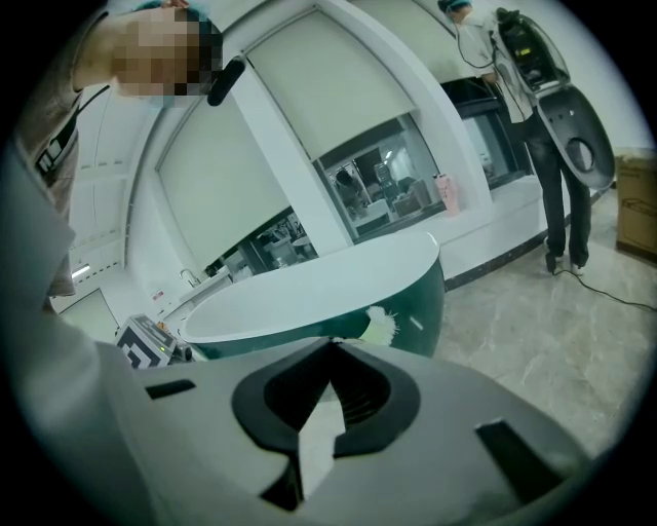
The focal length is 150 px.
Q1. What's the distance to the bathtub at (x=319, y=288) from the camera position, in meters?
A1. 0.955

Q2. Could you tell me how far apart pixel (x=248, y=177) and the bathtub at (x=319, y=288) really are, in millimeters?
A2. 992

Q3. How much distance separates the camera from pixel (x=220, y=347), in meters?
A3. 0.430

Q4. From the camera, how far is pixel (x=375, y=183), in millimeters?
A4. 1053

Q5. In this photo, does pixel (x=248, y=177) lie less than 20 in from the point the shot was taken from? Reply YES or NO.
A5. NO

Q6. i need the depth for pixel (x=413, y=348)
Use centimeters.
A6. 40.9

